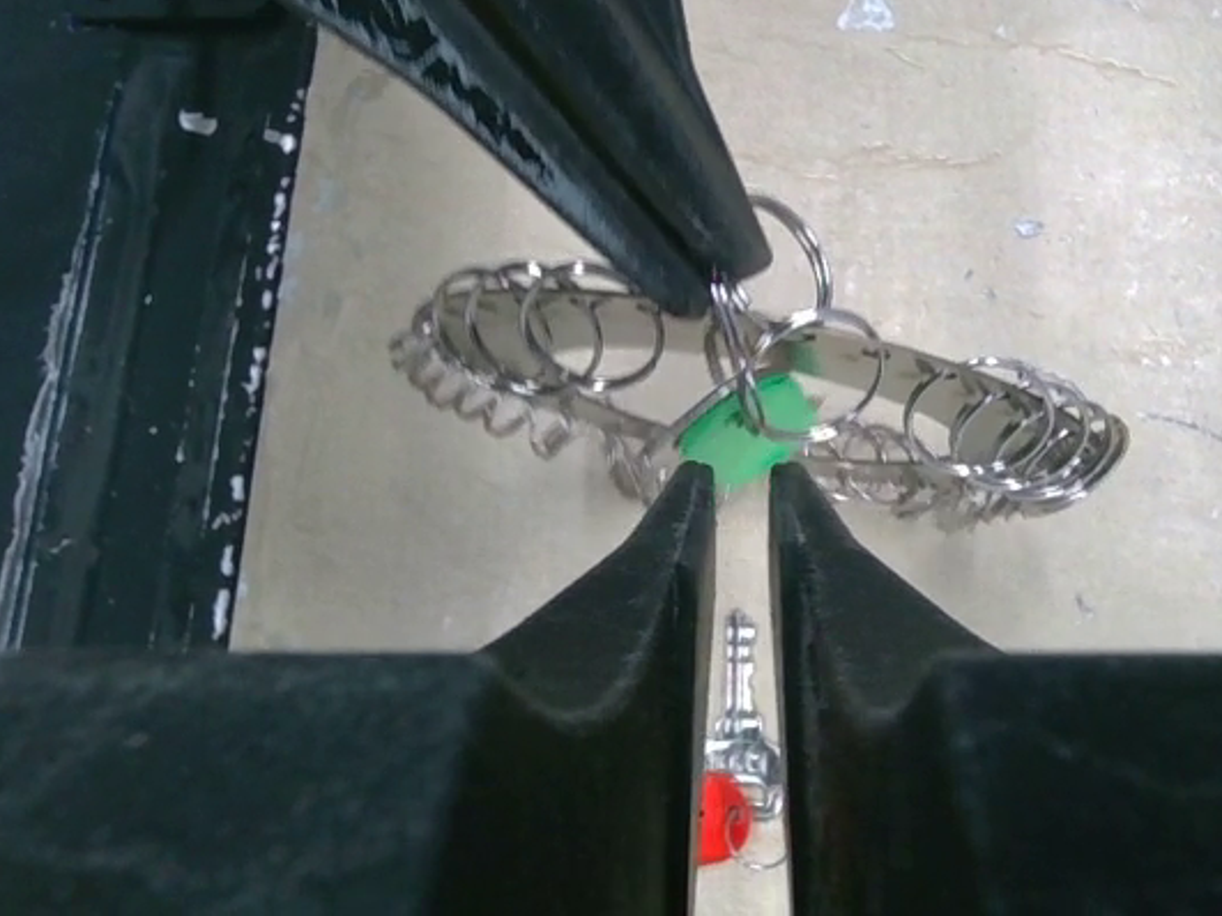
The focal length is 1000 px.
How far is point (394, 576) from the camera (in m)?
0.282
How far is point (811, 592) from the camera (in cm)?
9.3
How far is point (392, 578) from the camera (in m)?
0.282
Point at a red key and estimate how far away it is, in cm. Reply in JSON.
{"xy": [730, 841], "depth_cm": 25.5}
